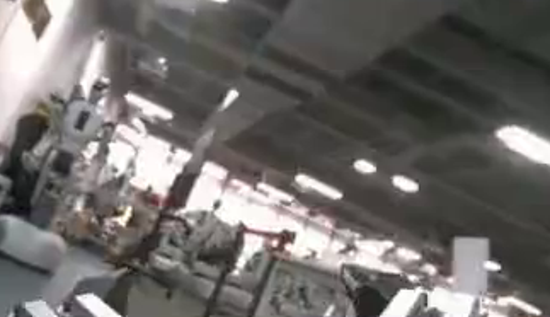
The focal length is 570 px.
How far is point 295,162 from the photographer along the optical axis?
8581 millimetres

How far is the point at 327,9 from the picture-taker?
5.152 meters

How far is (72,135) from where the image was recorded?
4559 mm

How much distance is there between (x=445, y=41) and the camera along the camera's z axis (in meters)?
5.427

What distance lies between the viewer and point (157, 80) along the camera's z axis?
8664 millimetres

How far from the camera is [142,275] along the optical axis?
6975 millimetres

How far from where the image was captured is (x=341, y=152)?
348.99 inches

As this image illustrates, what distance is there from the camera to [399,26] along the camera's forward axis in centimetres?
494.6

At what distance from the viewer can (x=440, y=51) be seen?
5414 mm
